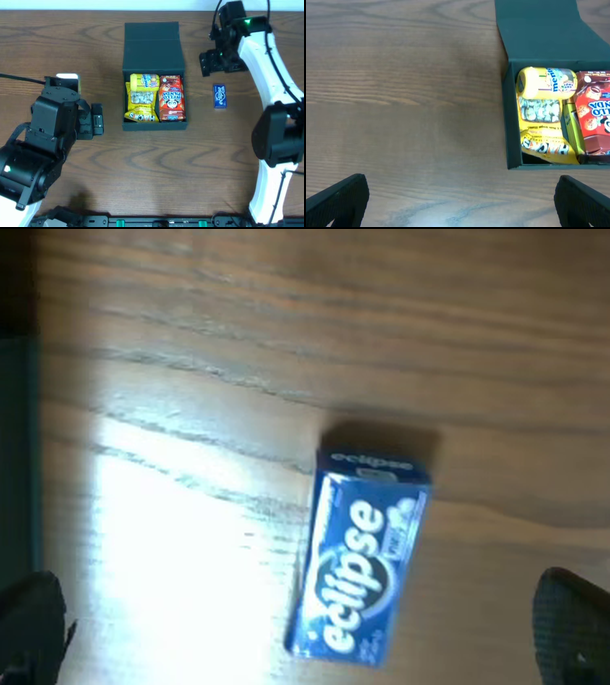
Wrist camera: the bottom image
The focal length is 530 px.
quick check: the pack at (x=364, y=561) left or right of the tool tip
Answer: right
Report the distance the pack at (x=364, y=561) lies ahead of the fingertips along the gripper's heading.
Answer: approximately 2.8 inches
